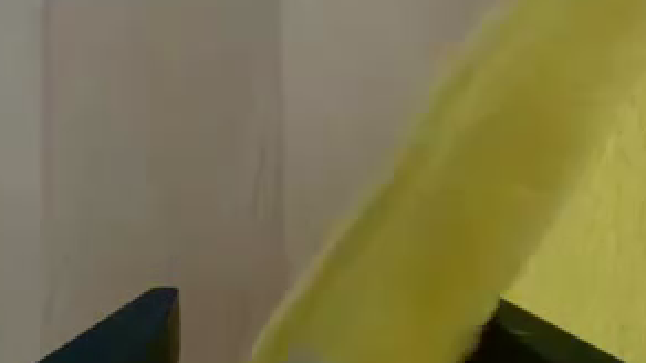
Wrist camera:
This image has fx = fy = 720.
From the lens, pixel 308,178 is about 13.9 centimetres away.
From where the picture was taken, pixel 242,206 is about 13.8 centimetres away.
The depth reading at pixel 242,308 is 13.7 centimetres.
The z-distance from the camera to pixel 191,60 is 13.9 centimetres.
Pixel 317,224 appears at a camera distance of 13.8 centimetres.
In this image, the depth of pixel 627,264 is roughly 13.6 centimetres.
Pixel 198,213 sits 13.8 centimetres from the camera.
